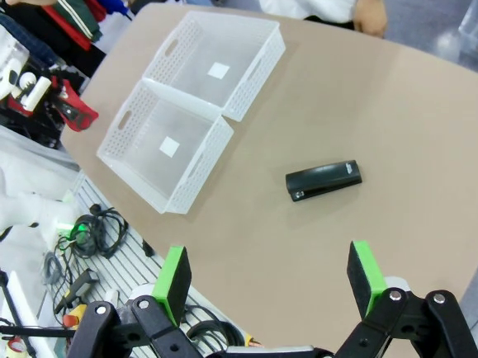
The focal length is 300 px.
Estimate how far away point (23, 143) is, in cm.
172.7
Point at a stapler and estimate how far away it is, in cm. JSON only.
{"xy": [324, 180], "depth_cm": 45.0}
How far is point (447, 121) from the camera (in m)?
0.436
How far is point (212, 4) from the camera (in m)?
2.160
